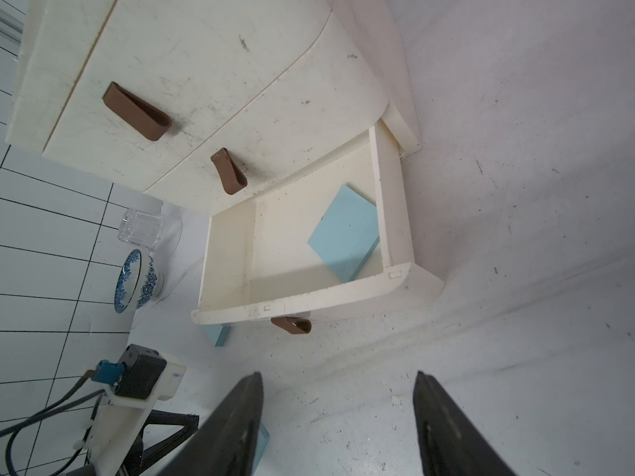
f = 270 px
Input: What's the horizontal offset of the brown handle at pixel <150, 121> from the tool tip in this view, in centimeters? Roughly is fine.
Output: 13 cm left
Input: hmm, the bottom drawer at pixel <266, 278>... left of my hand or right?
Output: left
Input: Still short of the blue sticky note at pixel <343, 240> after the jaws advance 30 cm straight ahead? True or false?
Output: false
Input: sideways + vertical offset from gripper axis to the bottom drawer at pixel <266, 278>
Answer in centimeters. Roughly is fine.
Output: 9 cm left / 11 cm down
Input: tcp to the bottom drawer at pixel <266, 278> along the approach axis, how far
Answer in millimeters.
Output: 225 mm
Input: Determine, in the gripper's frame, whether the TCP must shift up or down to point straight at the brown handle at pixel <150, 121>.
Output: up
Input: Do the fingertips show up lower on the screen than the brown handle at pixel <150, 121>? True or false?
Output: true
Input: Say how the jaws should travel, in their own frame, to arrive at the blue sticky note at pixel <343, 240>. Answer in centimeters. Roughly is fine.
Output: 1 cm right / 4 cm down / 19 cm forward
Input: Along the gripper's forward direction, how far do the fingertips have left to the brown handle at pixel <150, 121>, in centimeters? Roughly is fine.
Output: 13 cm
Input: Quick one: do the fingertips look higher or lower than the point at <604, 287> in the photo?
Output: lower
